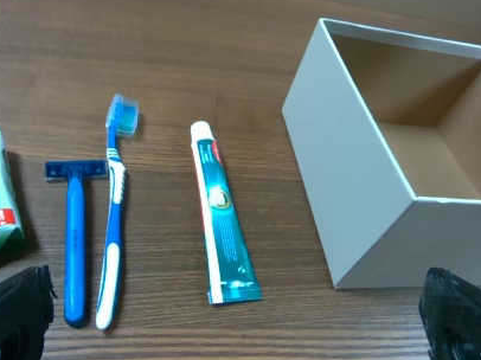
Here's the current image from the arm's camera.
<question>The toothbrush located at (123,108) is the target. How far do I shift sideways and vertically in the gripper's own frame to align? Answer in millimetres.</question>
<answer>Go 97 mm to the left and 38 mm down.</answer>
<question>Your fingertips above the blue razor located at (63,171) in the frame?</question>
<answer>No.</answer>
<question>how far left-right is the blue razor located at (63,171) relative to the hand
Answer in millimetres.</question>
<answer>Should be 123 mm to the left.</answer>
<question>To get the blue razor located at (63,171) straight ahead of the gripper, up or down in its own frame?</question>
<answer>In gripper coordinates, pointing straight at the blue razor located at (63,171) requires the gripper to move down.</answer>
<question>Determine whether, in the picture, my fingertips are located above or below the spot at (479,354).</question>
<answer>The fingertips appear above the spot at (479,354) in the picture.</answer>
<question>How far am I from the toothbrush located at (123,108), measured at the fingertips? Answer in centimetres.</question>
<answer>I'd put it at 25.7 cm.</answer>
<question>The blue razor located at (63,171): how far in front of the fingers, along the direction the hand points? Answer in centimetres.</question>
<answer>Roughly 16.4 cm.</answer>
